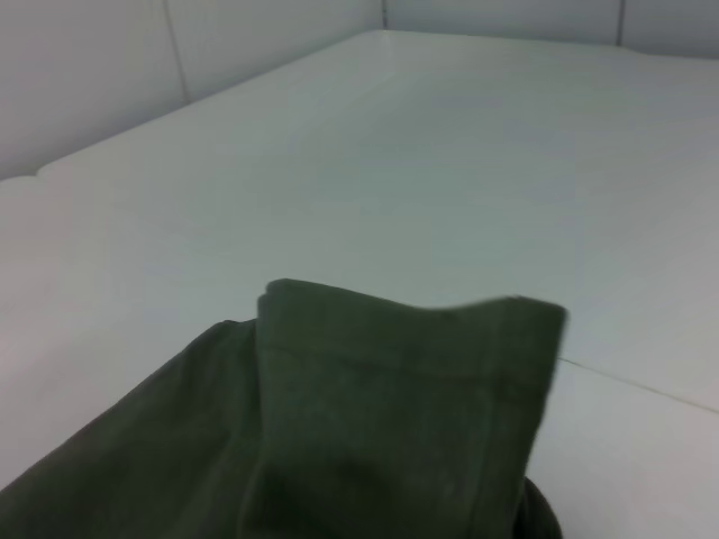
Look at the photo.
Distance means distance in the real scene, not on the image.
### Q: distance between pixel column 413, row 70 and pixel column 53, row 501?
About 0.708 metres apart.

### Could you estimate how far pixel column 53, row 501 is from the camera?
Roughly 0.315 metres.

### Pixel column 282, row 36 and pixel column 489, row 202: which of them is farther from the lens?
Pixel column 282, row 36 is deeper.

### how far apart pixel column 646, row 87 and pixel column 654, row 394
~0.492 metres

### Could you tell me how far apart pixel column 462, row 308 and pixel column 282, row 36 really are?
Somewhere around 0.691 metres.

### Tell me the distance from the viewpoint to pixel column 462, row 308.
Maybe 0.398 metres.

### Let me know whether pixel column 654, row 394 is farther from the camera than 0.2 metres.
yes

